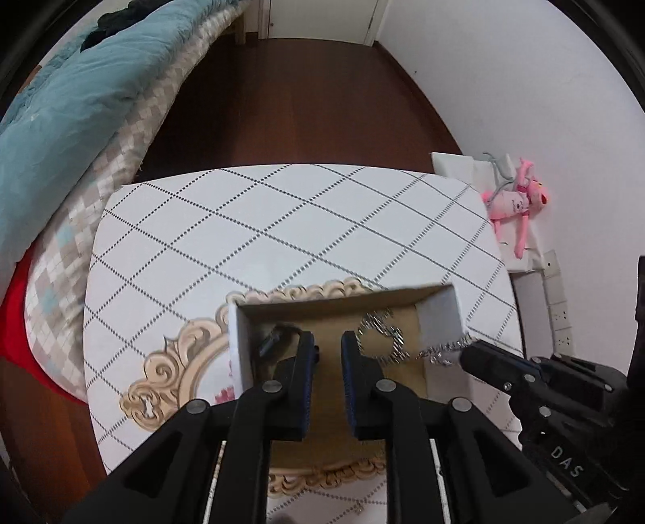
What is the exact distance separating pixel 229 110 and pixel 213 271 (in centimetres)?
104.1

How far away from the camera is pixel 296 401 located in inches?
3.02

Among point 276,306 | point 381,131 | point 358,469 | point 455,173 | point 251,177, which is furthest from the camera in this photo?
point 381,131

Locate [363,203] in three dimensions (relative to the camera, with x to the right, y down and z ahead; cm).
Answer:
(4.5, -8.2, 28.1)

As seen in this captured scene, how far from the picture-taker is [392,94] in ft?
3.703

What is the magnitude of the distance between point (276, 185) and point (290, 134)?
2.551 ft

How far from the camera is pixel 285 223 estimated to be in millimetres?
257

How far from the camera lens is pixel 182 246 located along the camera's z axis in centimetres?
23.0

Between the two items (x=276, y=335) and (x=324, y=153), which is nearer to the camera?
(x=276, y=335)

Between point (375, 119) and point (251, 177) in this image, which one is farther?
point (375, 119)

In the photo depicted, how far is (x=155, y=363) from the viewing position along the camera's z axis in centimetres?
18.9

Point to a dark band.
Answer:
(278,337)

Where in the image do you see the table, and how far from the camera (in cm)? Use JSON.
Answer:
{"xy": [282, 226], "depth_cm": 25.5}

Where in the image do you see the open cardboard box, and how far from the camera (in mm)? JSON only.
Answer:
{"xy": [440, 310], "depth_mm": 208}

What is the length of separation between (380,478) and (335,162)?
93.8 cm

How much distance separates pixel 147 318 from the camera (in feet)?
0.660

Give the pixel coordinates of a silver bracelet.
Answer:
(446,350)

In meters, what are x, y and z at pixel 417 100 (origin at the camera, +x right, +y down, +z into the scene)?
(0.546, -1.027, 1.125)

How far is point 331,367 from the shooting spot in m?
0.217

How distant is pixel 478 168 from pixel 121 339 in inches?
39.12

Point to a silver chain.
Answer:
(381, 335)

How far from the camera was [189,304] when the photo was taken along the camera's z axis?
0.703 ft
